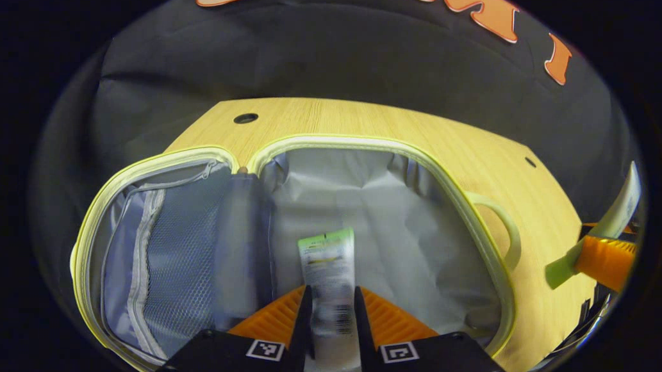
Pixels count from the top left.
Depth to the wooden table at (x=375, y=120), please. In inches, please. Looking through the camera, the wooden table at (x=375, y=120) is about 17.3 in away.
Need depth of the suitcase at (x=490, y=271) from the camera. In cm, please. The camera sees the suitcase at (x=490, y=271) at a depth of 13.3 cm.
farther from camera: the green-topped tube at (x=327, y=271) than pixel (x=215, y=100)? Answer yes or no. no
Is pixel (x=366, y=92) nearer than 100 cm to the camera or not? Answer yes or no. yes
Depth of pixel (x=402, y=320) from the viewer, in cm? From where the picture was taken, pixel (x=402, y=320) is about 7.9 cm away.
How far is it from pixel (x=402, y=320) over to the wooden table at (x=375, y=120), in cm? Straight-line distance, pixel (x=402, y=320) to the wooden table at (x=375, y=120): 44.4 cm.
